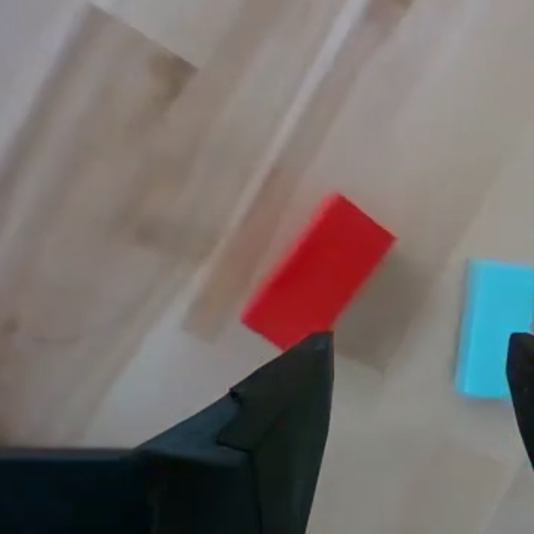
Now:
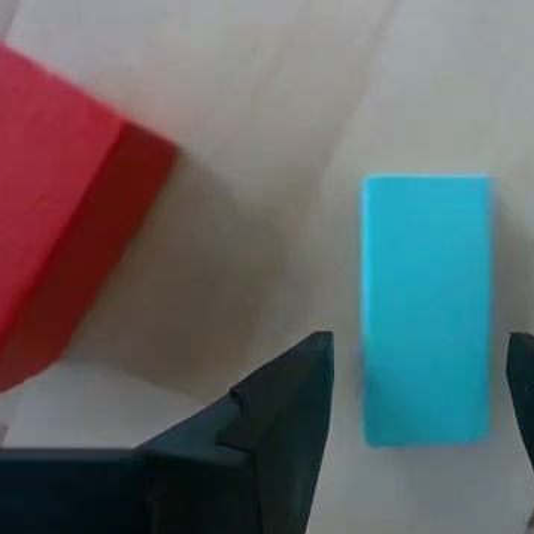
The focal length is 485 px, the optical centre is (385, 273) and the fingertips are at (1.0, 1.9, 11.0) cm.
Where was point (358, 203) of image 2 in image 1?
[468, 273]
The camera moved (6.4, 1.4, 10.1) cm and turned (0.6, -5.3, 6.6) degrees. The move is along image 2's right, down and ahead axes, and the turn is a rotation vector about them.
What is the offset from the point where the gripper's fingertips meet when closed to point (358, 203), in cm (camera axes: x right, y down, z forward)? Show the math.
Same point in image 1: (468, 273)
Lens distortion: small
Corrected for the turn = (468, 273) rotated by (-0.6, 5.3, -6.6) degrees = (515, 266)
Shift in x = 515 − 358 = 157 px
Pixels from centre = 515 − 385 = 130 px
Depth = (focal length × move right − pixels from centre × move ahead) / shift = (485 × 6.4 − 130 × 10.1) / 157 = (3104 − 1313) / 157 = 1791 / 157 = 11.4 cm
Right of the camera = (x − centre x) × depth / focal length = (358 − 385) × 11.4 / 485 = -0.6 cm
Down from the camera = (y − centre y) × depth / focal length = (203 − 273) × 11.4 / 485 = -1.6 cm
From the fingertips = (right, down, depth) − fingertips = (-0.6, -1.6, 11.4) − (1.0, 1.9, 11.0) = (-1.6, -3.5, 0.4) cm
If I closed now, would that point be between the fingertips? no
